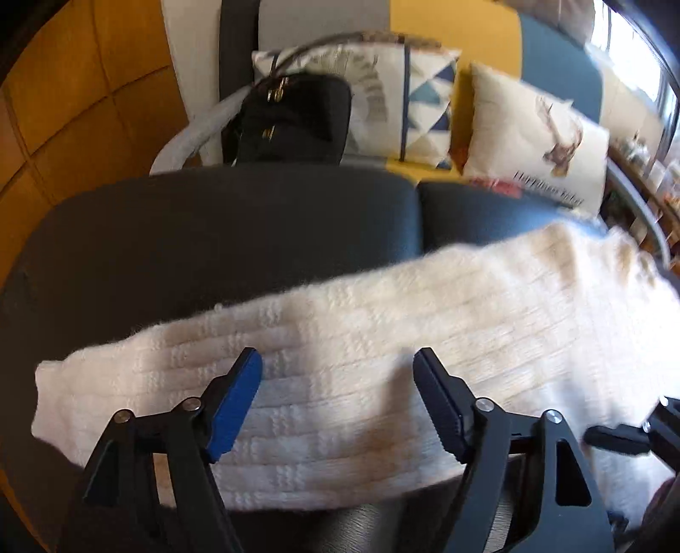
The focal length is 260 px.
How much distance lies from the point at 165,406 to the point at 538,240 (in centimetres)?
26.5

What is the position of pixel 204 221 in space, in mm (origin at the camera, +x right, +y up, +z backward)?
(-117, 55, -206)

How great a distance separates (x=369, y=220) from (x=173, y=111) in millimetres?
1167

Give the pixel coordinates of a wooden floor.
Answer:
(64, 98)

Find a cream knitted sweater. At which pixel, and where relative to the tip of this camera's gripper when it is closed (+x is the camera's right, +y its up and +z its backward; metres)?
(340,383), offset (0.003, -0.012, 0.014)

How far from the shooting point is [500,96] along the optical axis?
0.395 metres

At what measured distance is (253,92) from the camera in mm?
465

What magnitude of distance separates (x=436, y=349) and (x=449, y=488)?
0.072 m

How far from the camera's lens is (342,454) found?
0.098m

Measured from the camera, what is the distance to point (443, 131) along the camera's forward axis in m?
0.489

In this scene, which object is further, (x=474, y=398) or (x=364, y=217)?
(x=364, y=217)

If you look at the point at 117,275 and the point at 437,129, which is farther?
the point at 437,129

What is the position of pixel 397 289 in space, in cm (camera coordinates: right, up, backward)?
(3.4, -0.3, -14.1)

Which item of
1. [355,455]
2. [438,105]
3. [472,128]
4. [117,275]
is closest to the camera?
[355,455]

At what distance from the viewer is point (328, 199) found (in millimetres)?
211

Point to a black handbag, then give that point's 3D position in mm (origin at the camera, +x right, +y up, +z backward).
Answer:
(293,119), at (-83, 322, -439)

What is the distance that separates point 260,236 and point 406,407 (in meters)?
0.153

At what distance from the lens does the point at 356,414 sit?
108 millimetres

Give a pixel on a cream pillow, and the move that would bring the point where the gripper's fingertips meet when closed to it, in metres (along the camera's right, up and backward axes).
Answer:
(536, 136), offset (0.470, 0.377, -0.270)

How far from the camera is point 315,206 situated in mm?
206

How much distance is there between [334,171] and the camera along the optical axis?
0.237 metres
